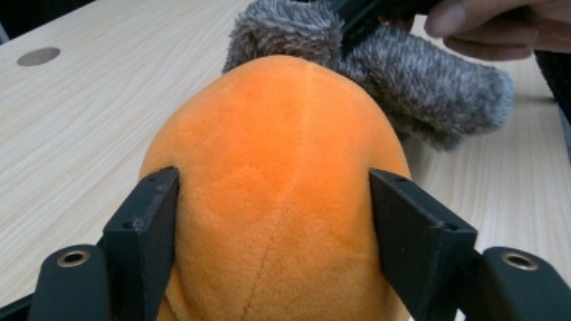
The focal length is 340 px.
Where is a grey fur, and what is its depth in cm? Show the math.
Pixel: (441, 95)
Edge pixels: (235, 22), (505, 120)
Apparent span = √((505 - 235)² + (120 - 22)²) = 287 px
True span ≈ 12.8 cm
Distance = focal length × true span / apparent span = 340 × 12.8 / 287 = 15.2 cm
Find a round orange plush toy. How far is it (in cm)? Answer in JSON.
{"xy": [275, 141], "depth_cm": 8.6}
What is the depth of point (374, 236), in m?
0.087
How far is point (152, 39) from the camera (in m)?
0.413
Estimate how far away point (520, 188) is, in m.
0.211
